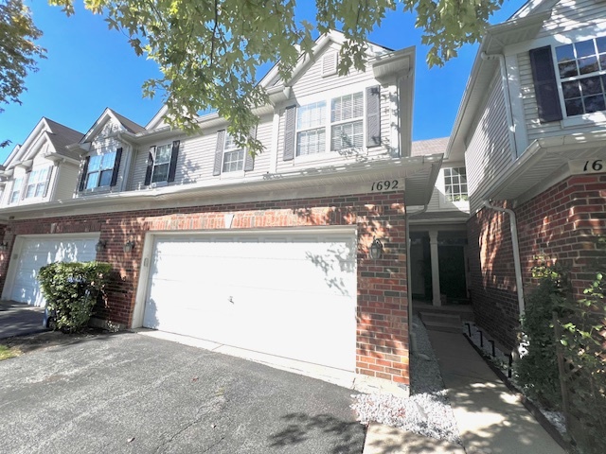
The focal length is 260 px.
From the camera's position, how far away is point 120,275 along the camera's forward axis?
243 inches

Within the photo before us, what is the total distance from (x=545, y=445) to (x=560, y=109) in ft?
18.7

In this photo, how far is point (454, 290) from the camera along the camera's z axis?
31.0ft

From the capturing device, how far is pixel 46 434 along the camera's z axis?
2580 mm

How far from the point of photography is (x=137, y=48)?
3625mm

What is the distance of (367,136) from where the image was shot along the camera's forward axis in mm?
5770

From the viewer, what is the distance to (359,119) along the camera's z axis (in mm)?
5988

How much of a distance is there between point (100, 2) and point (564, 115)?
8.21m

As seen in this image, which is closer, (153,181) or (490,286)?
(490,286)

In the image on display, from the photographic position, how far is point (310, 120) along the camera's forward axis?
6609 mm

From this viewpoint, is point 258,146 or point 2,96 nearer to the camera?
point 258,146

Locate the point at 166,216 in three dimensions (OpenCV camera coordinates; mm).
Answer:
(-3262, -260, 6082)

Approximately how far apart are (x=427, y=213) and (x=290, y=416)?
8.52 m

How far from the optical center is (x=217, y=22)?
3.12 m

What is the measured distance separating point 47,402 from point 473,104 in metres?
10.9

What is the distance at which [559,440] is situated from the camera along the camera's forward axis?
2658mm

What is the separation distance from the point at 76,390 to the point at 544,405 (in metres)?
6.14

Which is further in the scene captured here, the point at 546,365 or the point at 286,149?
the point at 286,149

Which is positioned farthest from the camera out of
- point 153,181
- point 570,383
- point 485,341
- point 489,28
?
point 153,181

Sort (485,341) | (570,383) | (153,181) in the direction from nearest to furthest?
(570,383) < (485,341) < (153,181)

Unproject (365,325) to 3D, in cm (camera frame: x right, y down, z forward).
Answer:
(94, 150, 387)

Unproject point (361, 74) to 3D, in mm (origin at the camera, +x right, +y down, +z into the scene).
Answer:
(1408, -3697, 6168)

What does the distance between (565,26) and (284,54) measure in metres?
6.35
